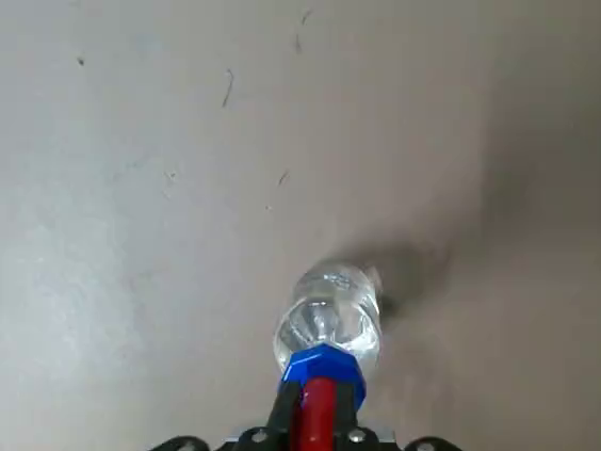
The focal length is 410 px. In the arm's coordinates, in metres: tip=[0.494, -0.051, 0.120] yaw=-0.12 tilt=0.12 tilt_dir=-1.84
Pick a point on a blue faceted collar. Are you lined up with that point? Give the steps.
Blue faceted collar: at (325, 365)
Going straight down, the gripper lands at: (319, 402)
Offset right in the picture ≈ 0.002 m
Offset up in the picture ≈ 0.010 m
Picture right, in the arm's axes = (cos(yaw), sin(yaw)) = (cos(-0.12), sin(-0.12)) = (0.993, -0.120)
Picture up, in the arm's axes = (-sin(yaw), cos(yaw)) = (0.120, 0.993)
Move = offset right × picture right + offset up × picture up = 0.002 × (0.993, -0.120) + 0.010 × (0.120, 0.993) = (0.003, 0.010) m
New position = tip + move = (0.494, -0.051) + (0.003, 0.010) = (0.497, -0.041) m
Distance to move = √(0.003² + 0.010²) = 0.010 m
Lined up (within 0.02 m)? 0.010 < 0.02, so yes
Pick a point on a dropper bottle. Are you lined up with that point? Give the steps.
Dropper bottle: at (330, 315)
Going straight down, the gripper lands at: (319, 402)
Offset right in the picture ≈ 0.001 m
Offset up in the picture ≈ 0.013 m
Picture right, in the arm's axes = (cos(yaw), sin(yaw)) = (cos(-0.12), sin(-0.12)) = (0.993, -0.120)
Picture up, in the arm's axes = (-sin(yaw), cos(yaw)) = (0.120, 0.993)
Move = offset right × picture right + offset up × picture up = 0.001 × (0.993, -0.120) + 0.013 × (0.120, 0.993) = (0.003, 0.013) m
New position = tip + move = (0.494, -0.051) + (0.003, 0.013) = (0.497, -0.038) m
Distance to move = √(0.003² + 0.013²) = 0.013 m
Lined up (within 0.02 m)? 0.013 < 0.02, so yes
